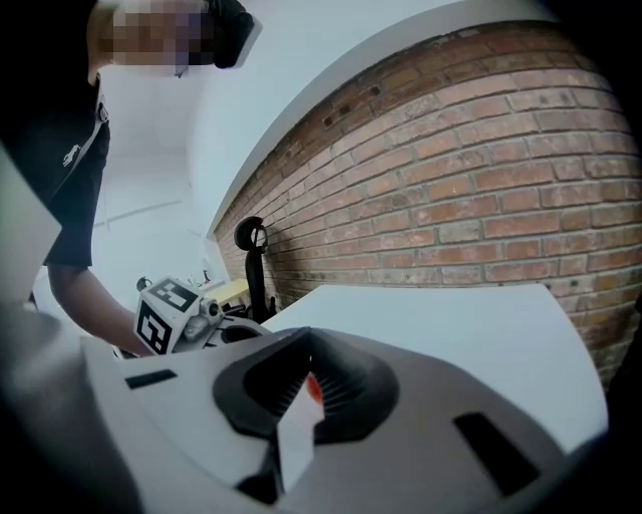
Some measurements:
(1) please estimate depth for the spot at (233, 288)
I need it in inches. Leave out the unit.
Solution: 47.0
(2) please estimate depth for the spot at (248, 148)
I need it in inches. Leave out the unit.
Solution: 21.7
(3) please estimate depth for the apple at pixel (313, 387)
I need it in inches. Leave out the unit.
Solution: 7.0
